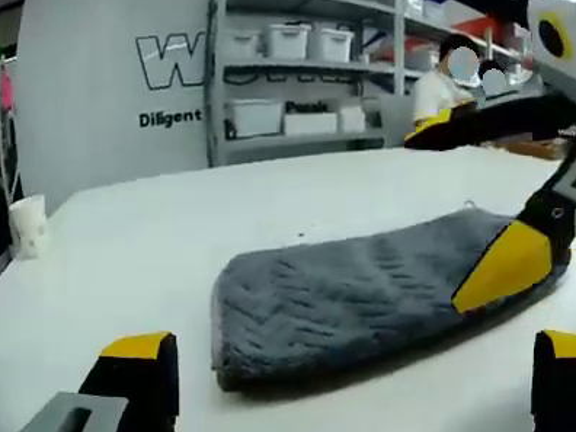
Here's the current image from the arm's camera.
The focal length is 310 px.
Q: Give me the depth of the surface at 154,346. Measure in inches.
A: roughly 3.8 in
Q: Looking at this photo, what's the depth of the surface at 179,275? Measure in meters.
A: roughly 0.335 m
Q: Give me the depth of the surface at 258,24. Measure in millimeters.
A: roughly 2345 mm
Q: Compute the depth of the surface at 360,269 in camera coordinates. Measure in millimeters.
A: roughly 264 mm
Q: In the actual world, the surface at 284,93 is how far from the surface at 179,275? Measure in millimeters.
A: roughly 2652 mm
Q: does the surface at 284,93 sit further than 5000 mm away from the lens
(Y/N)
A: N
